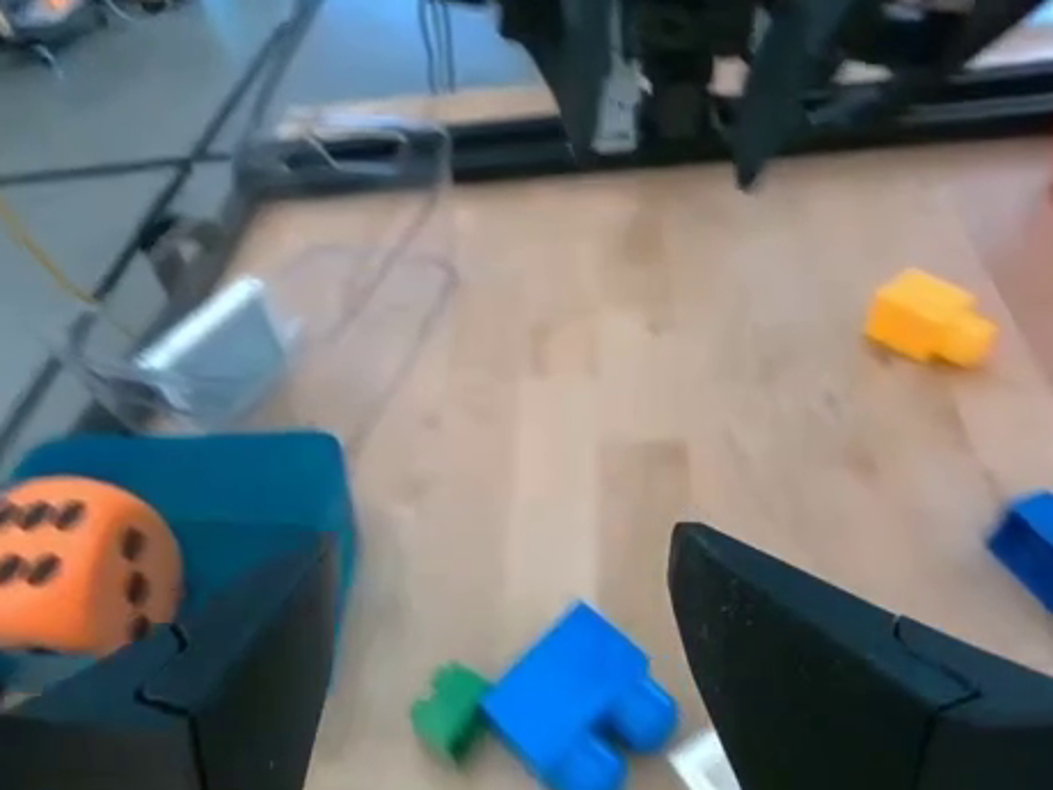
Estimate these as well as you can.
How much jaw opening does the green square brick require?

1.0 in

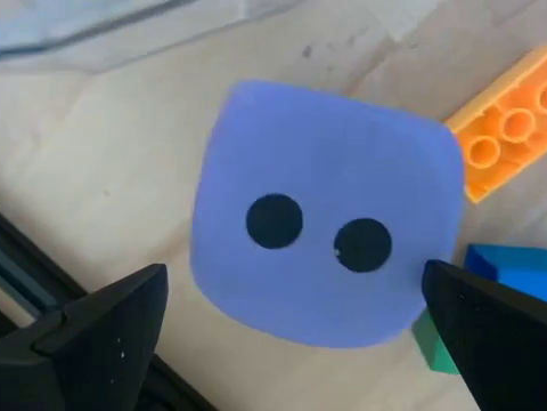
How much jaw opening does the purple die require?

3.0 in

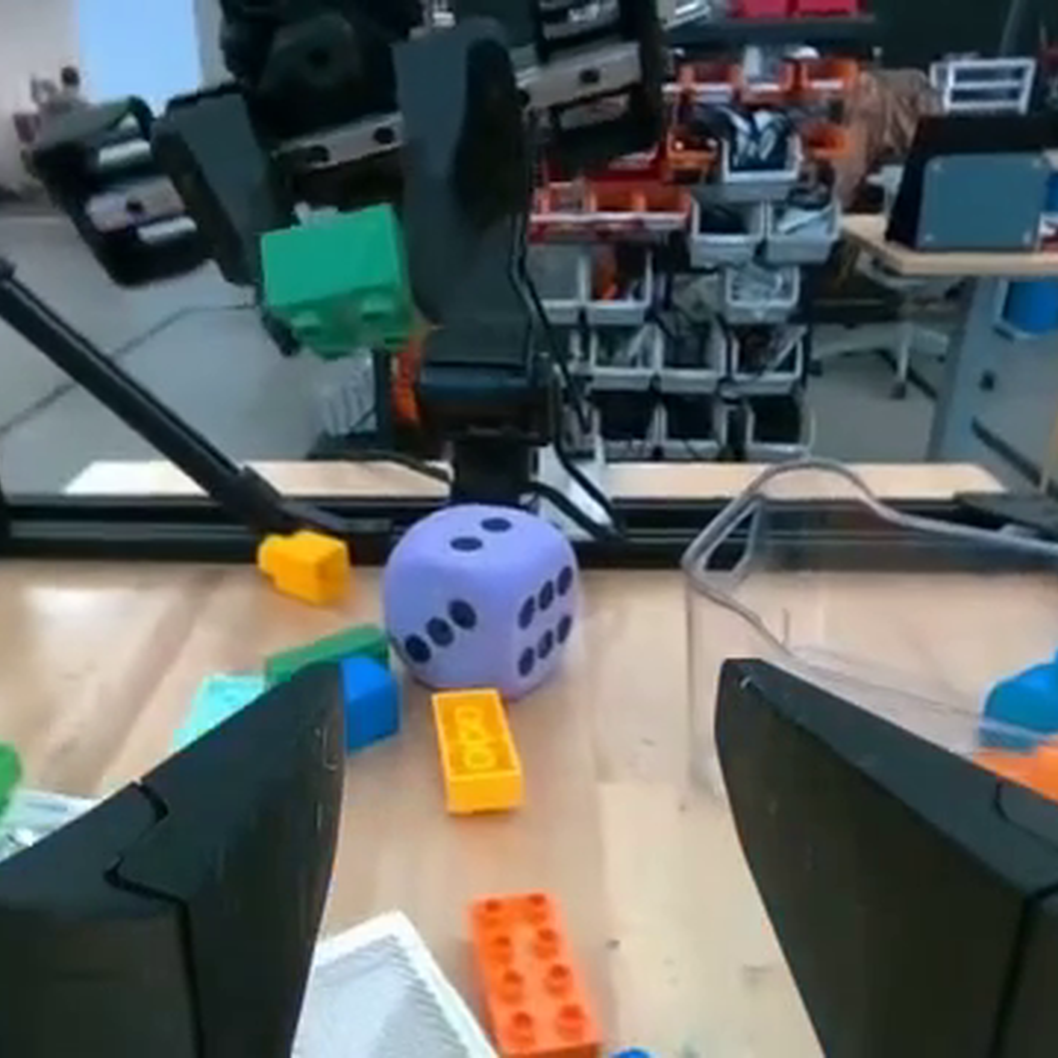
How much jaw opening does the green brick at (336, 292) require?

1.4 in

